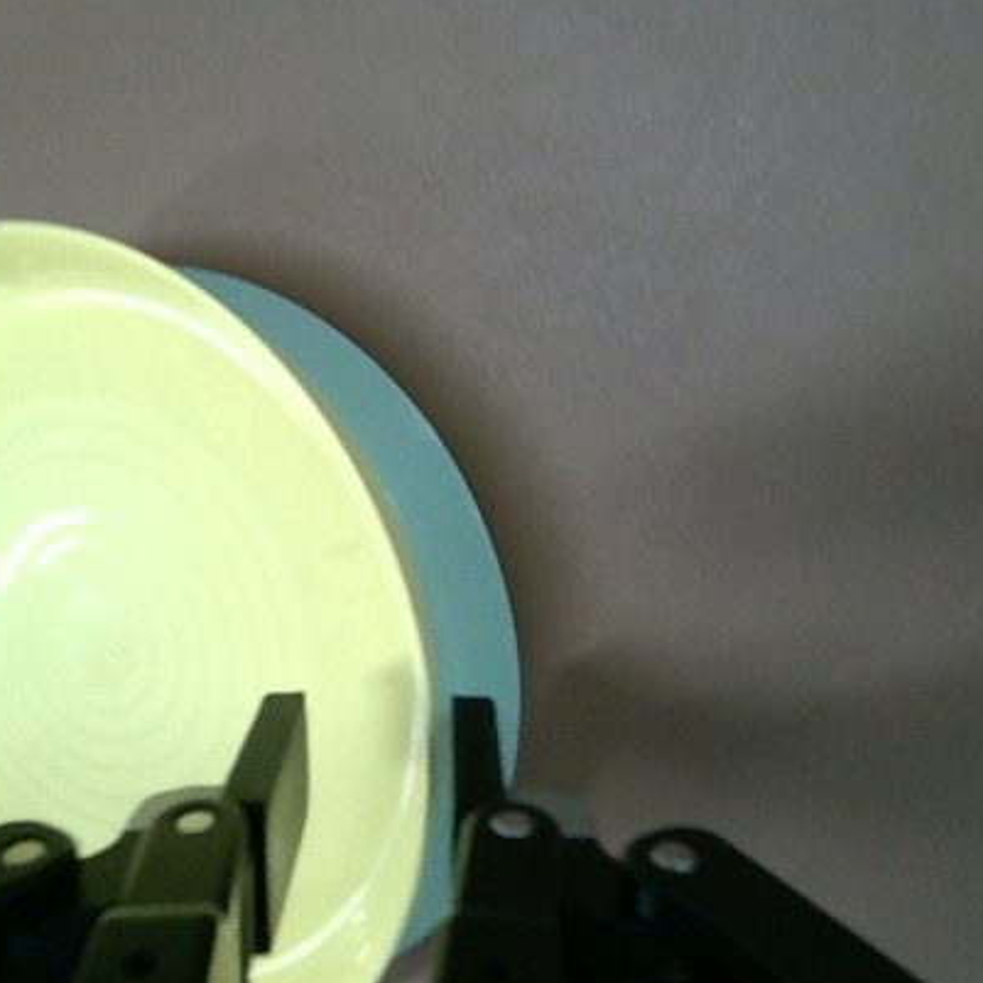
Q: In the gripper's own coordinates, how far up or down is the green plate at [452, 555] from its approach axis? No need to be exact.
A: Shift 3 cm up.
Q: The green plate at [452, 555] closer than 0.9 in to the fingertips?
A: No
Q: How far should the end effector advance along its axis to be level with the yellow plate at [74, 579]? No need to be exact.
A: That'd be 8 cm.
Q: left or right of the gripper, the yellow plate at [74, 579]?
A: Left.
